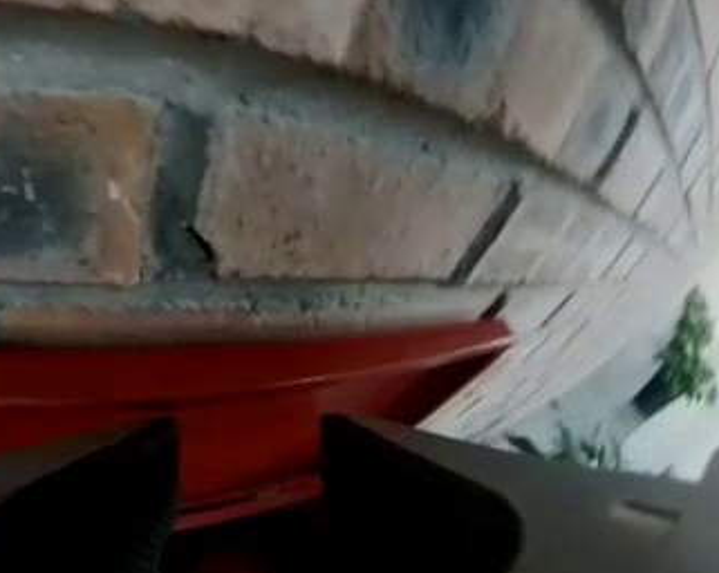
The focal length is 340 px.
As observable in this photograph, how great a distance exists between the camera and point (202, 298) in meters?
0.096

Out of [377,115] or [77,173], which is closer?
[77,173]

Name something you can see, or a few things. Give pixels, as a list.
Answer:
- box (101, 388)

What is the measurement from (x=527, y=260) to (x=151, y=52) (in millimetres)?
202

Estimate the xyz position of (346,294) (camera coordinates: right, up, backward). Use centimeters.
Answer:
(-0.5, -0.3, -13.0)

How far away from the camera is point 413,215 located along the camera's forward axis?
4.55 inches

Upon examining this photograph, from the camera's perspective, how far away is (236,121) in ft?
0.208

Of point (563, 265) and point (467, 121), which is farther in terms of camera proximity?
point (563, 265)

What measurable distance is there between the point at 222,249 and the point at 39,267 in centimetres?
5.0

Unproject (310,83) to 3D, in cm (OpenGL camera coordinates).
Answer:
(-0.9, 4.4, -6.6)

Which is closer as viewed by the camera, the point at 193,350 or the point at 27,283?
the point at 27,283

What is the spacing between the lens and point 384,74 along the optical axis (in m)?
0.073

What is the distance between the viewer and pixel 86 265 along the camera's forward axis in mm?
67

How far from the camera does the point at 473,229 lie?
5.55 inches

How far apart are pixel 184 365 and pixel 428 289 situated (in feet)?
0.358

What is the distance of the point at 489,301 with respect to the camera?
20.9cm

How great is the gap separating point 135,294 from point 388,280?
9.3cm

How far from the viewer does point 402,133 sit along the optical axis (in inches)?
3.47
